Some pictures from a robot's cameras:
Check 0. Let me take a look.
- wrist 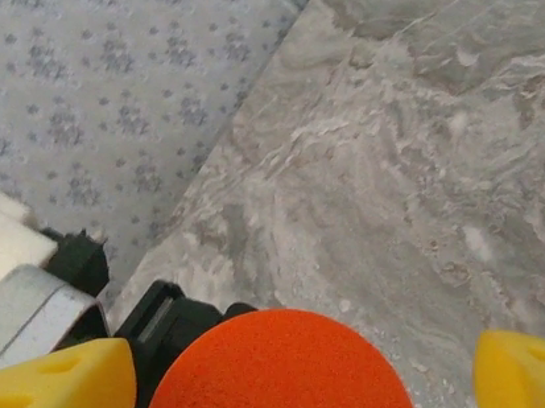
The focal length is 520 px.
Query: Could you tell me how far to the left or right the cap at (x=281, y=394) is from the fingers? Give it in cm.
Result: 0.4 cm to the left.
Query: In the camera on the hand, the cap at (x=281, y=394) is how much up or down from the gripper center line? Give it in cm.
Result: 0.8 cm down.
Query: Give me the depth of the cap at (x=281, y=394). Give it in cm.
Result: Around 9.6 cm.
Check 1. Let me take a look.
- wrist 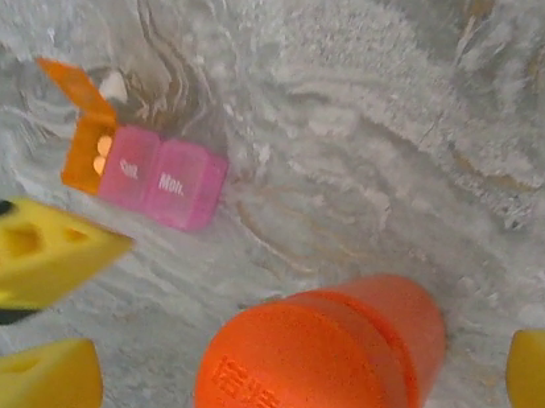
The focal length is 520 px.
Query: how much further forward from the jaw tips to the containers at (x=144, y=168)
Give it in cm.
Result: Around 15.7 cm.
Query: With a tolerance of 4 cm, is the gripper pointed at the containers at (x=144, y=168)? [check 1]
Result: No.
